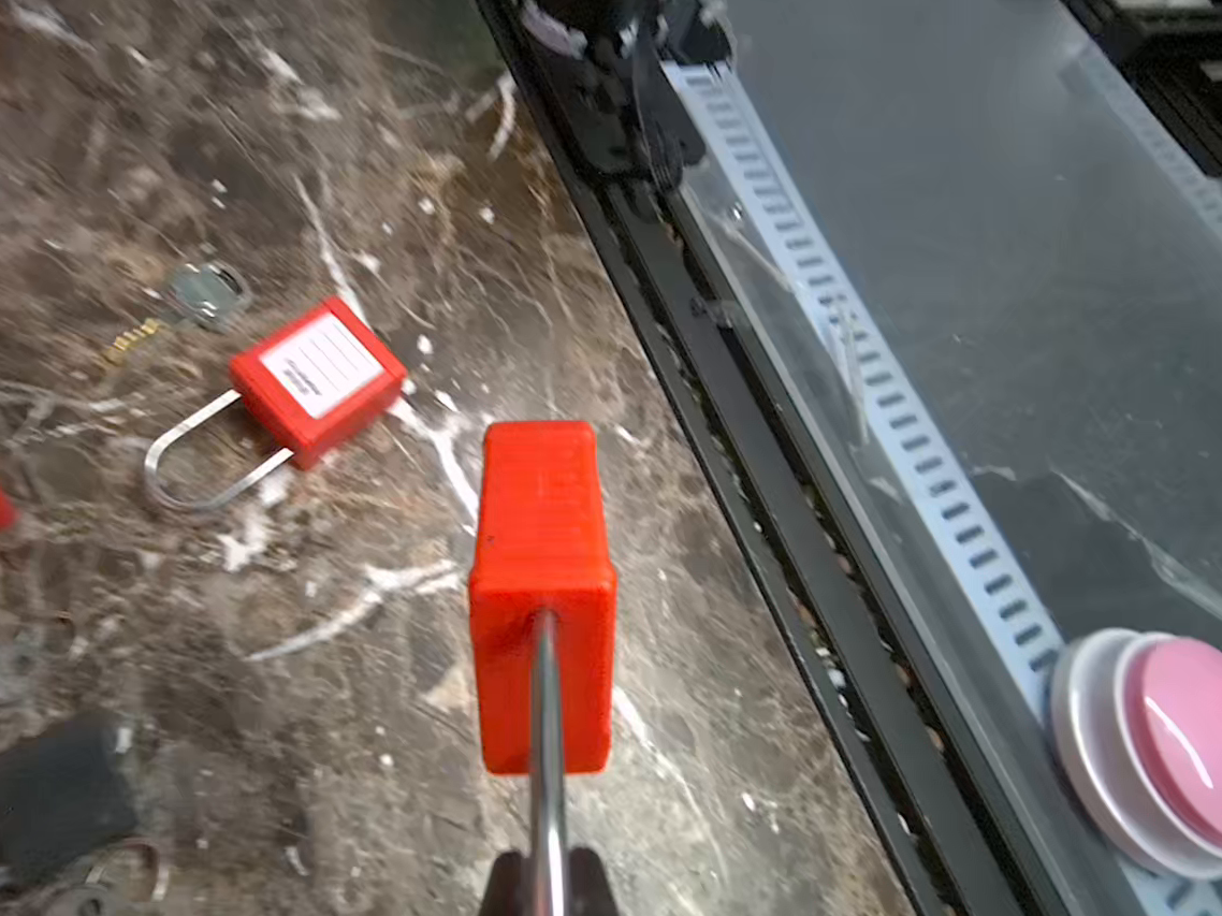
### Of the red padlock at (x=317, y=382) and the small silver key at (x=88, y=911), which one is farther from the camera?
red padlock

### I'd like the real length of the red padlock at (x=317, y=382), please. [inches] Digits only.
3.4

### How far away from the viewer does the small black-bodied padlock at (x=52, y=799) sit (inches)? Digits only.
7.2

